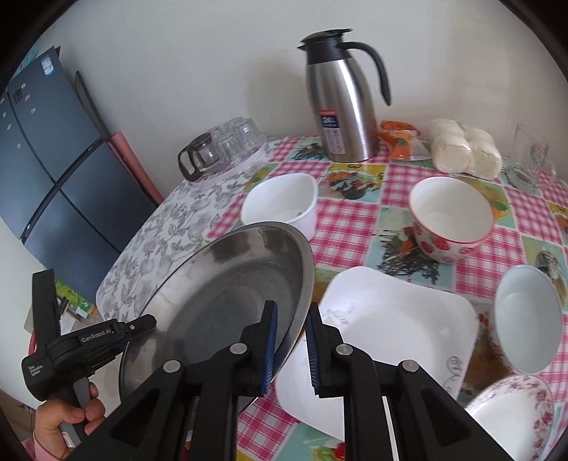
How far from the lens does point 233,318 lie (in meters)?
0.17

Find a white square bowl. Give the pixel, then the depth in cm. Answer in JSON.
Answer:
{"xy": [284, 206], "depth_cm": 36.1}

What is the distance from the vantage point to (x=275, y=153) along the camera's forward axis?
535 mm

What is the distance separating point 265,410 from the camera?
18.5 centimetres

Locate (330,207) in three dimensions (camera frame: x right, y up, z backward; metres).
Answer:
(0.068, 0.069, -0.343)

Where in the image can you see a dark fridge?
[53,170]

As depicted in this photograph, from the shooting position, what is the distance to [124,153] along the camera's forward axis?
104.2 cm

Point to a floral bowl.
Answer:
(511, 411)

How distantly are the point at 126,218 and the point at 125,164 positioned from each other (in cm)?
37.9

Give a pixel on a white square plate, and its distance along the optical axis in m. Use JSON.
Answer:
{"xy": [391, 333], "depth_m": 0.193}

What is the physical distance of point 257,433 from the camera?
168mm

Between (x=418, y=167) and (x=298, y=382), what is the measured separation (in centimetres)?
39.8

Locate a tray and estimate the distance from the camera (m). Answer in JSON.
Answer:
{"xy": [238, 167], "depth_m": 0.529}

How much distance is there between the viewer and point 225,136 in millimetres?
500

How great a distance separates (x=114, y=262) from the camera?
107.1 cm

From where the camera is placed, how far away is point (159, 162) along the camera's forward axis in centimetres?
106.9

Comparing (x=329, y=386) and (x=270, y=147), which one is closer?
(x=329, y=386)

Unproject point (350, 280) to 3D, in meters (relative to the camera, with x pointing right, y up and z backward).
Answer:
(0.065, -0.032, -0.223)

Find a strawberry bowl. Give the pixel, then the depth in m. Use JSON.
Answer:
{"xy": [451, 220], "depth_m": 0.241}

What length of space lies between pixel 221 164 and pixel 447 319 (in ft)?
1.96

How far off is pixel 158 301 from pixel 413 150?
0.47 m

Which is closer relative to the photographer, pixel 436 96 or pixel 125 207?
pixel 436 96

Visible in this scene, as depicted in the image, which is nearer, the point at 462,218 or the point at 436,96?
the point at 462,218
